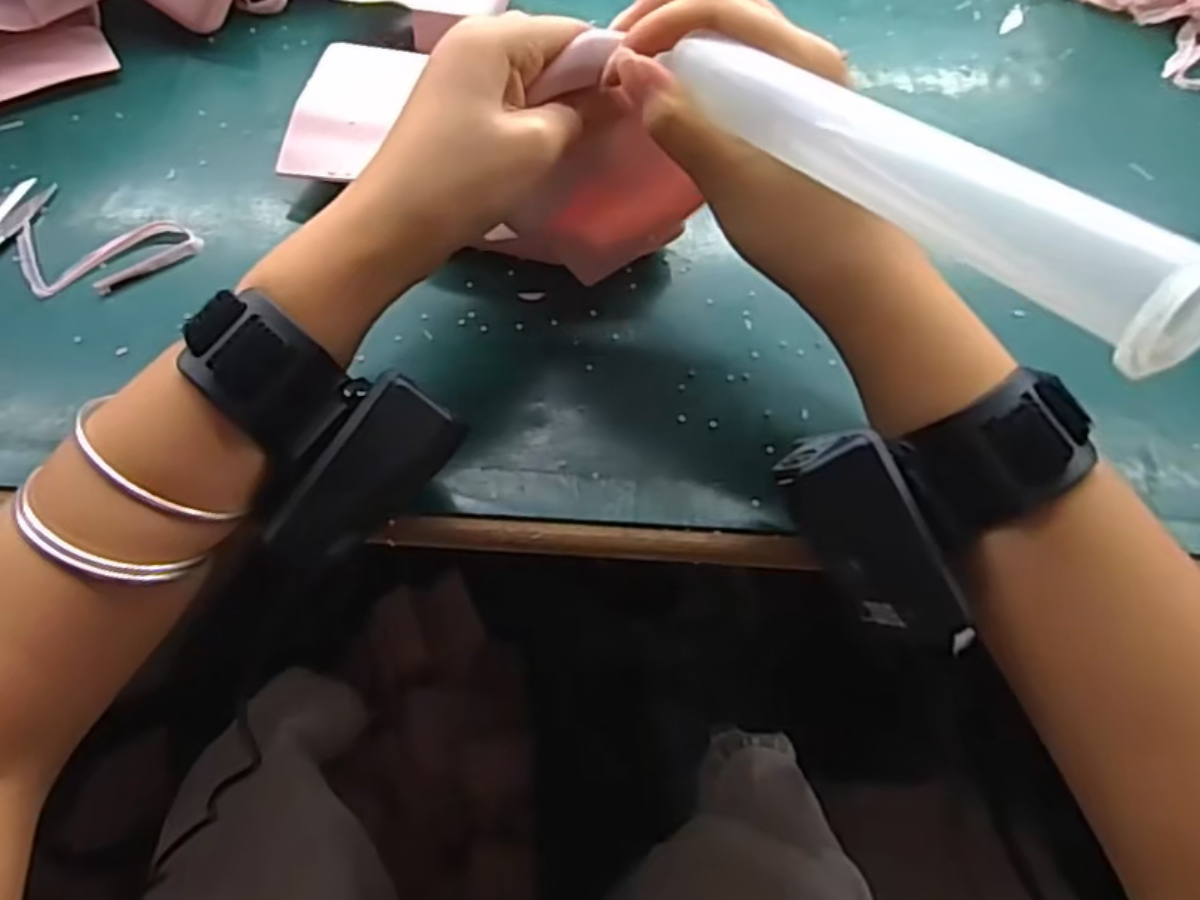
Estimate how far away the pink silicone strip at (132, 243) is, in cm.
38.0
